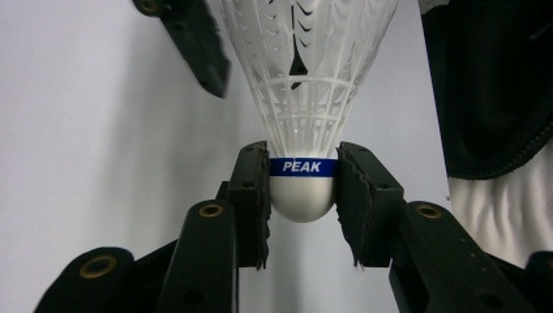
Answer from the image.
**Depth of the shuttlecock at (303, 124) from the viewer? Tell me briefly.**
Depth: 9.0cm.

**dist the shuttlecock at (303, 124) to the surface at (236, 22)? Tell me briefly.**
About 3.7cm.

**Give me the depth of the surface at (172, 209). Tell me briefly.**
It's 19.2cm away.

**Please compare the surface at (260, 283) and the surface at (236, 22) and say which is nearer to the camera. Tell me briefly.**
The surface at (236, 22) is closer.

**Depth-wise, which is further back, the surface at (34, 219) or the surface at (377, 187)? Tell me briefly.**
The surface at (34, 219) lies farther out.

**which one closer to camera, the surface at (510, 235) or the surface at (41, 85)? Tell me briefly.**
Going with the surface at (510, 235).

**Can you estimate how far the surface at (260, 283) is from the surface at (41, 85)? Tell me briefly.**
Looks like 24.0cm.

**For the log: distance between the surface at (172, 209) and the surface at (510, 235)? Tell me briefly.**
Estimated: 22.6cm.

